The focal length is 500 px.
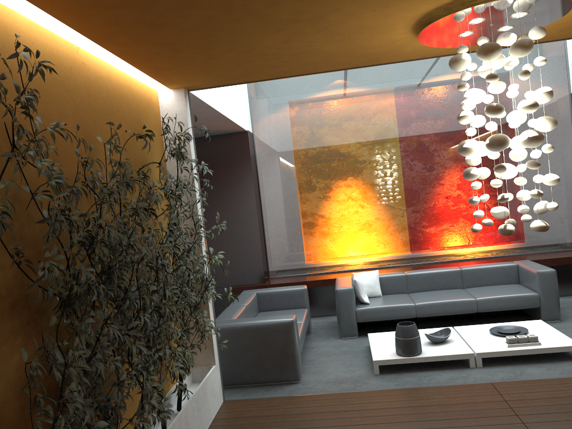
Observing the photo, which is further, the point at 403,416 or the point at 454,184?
the point at 454,184

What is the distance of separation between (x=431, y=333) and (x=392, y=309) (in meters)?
0.68

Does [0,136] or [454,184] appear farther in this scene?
[454,184]

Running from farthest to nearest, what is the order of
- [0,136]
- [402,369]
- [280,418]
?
[402,369], [280,418], [0,136]

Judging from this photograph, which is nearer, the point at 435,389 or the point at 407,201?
the point at 435,389

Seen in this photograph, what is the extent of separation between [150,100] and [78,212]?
222 cm

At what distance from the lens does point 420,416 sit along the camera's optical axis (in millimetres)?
4069

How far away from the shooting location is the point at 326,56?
4.13 meters

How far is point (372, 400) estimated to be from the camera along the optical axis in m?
4.48

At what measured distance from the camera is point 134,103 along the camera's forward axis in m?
4.10

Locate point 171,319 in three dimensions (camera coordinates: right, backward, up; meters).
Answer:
(-0.68, -2.98, -0.62)

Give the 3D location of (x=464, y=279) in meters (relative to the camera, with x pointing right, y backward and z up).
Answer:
(2.47, -6.97, -0.90)

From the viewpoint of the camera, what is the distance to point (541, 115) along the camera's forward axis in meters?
7.80

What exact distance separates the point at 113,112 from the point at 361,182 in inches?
201

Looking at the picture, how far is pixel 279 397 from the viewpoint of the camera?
478 cm

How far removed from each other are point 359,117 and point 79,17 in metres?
5.80

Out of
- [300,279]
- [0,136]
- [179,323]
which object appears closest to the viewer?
[0,136]

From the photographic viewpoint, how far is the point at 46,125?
2807 millimetres

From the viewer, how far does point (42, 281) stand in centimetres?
261

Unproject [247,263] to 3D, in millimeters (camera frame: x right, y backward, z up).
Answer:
(-597, -7905, -767)

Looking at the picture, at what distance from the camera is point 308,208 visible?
825 cm

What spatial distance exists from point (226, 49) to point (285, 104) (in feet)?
15.2

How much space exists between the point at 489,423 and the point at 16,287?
134 inches
